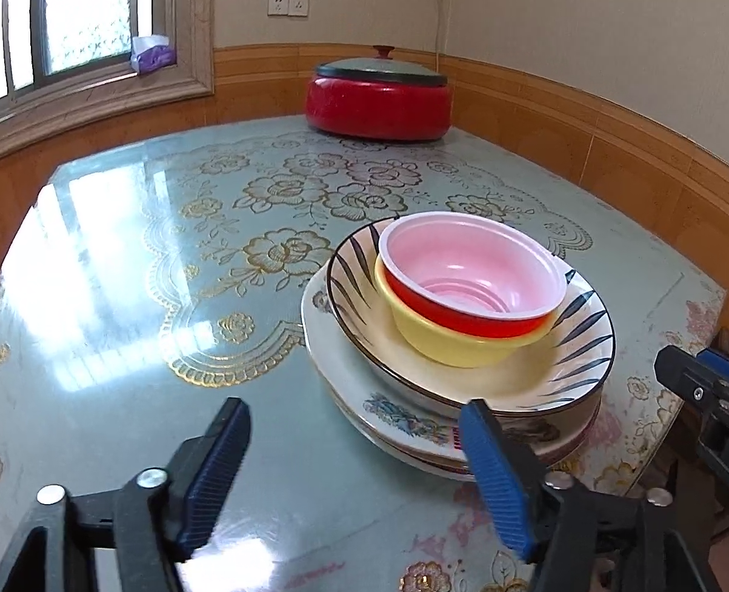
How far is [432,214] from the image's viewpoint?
25.5 centimetres

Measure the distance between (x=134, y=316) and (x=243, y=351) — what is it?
0.113 meters

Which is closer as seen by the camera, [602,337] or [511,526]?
[511,526]

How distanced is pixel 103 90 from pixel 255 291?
4.321 ft

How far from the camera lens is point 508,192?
560mm

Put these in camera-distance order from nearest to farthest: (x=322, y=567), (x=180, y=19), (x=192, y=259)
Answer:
(x=322, y=567), (x=192, y=259), (x=180, y=19)

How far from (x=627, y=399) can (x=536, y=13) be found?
62.15 inches

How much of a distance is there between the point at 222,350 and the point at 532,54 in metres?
1.623

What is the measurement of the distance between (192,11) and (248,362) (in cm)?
141.1

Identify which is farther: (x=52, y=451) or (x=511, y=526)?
(x=52, y=451)

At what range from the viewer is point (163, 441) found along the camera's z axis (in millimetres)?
196

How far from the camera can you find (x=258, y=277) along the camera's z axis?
0.332 metres

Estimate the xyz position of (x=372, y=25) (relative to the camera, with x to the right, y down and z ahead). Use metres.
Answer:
(0.046, -1.213, 1.352)

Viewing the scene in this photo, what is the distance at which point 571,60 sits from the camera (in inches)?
42.00

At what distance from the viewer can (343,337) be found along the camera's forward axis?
213 mm

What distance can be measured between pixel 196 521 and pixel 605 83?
1550 mm

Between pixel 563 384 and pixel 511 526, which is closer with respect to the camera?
pixel 511 526

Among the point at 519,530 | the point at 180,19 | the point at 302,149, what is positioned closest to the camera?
the point at 519,530

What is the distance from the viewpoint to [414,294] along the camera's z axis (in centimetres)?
18.7

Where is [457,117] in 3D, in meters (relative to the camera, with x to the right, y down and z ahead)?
(0.473, -0.906, 1.697)

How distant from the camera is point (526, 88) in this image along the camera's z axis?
1.301 meters

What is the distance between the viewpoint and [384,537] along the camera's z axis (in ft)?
0.554

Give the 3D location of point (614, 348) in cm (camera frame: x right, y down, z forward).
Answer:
(14.4, 2.9, 17.8)
